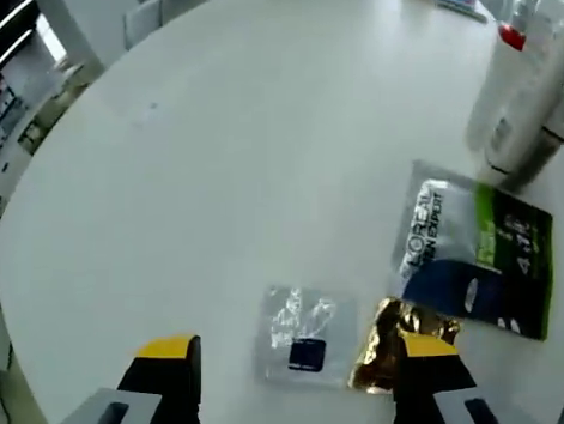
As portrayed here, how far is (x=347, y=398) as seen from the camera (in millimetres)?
125

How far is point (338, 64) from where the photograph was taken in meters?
0.296

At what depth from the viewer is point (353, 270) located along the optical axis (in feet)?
0.546

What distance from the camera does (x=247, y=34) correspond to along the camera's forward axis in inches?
16.63

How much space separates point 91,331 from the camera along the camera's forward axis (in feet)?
0.591

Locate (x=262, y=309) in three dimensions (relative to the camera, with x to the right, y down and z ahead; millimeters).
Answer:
(-13, 67, 166)

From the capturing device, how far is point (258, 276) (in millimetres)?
178

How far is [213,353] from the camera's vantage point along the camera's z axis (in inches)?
6.12

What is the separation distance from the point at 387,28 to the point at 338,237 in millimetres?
434

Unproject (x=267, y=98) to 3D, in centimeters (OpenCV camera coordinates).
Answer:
(-1.7, -13.4, 27.9)

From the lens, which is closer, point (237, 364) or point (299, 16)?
point (237, 364)

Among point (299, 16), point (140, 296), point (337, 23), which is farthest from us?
point (299, 16)

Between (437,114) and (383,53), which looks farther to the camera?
(383,53)

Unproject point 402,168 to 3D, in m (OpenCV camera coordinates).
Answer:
(0.103, -0.039, 0.198)

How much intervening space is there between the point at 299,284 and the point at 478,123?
0.742ft

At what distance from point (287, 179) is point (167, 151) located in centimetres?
15.8

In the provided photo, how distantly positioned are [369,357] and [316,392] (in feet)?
0.134

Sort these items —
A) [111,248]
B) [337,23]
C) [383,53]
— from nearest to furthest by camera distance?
[111,248]
[383,53]
[337,23]

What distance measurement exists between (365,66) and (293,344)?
1.077ft

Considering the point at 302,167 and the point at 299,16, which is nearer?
the point at 302,167

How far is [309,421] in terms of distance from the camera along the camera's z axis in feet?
0.398

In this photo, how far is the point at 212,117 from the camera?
28.3 cm

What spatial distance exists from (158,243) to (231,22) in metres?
0.590
